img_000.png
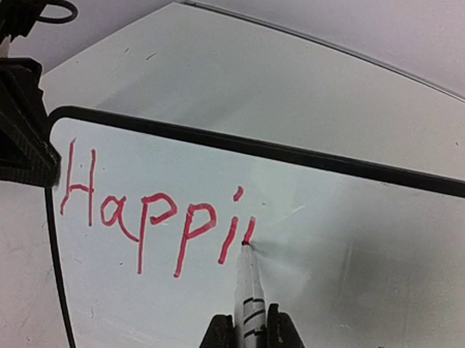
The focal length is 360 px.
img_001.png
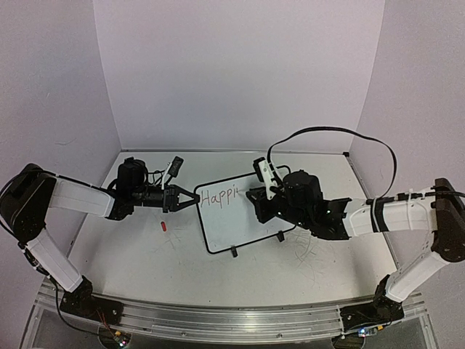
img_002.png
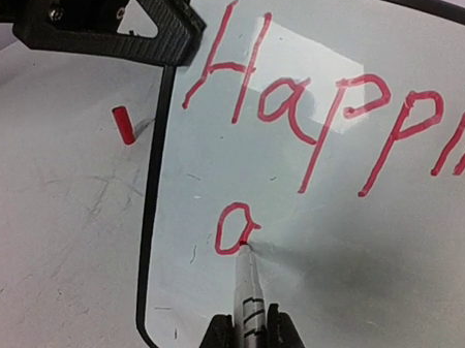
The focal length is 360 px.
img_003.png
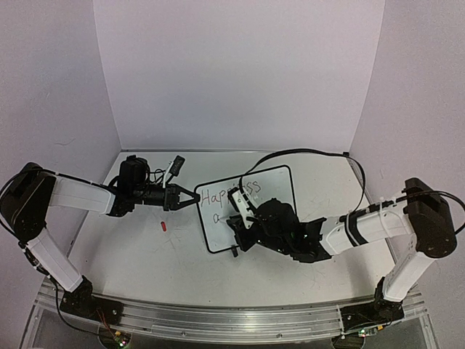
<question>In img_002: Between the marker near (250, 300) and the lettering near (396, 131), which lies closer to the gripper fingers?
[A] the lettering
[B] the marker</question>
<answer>[B] the marker</answer>
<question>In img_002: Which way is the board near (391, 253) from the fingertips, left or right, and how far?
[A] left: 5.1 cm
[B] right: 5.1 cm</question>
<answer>[B] right: 5.1 cm</answer>
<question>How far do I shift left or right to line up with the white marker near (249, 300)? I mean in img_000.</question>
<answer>Left: 0.2 cm</answer>
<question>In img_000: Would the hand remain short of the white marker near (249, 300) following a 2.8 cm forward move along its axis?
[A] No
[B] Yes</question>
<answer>[A] No</answer>
